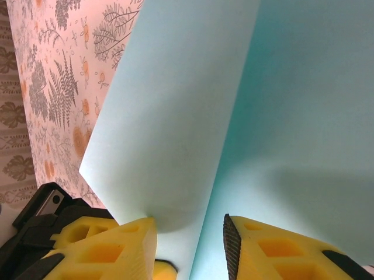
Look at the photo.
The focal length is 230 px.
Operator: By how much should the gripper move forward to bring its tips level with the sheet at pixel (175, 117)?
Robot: 1.6 cm from the fingertips.
